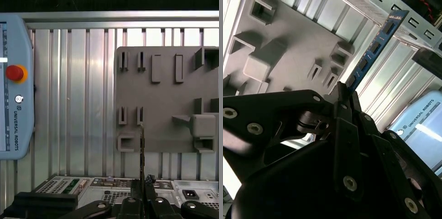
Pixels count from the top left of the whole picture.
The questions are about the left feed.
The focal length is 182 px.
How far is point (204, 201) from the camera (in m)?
0.311
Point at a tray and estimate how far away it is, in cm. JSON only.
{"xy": [167, 91], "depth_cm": 36.7}
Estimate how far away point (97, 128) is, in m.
0.381
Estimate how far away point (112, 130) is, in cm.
38.0
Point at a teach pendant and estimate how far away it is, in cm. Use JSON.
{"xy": [7, 91], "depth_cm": 35.8}
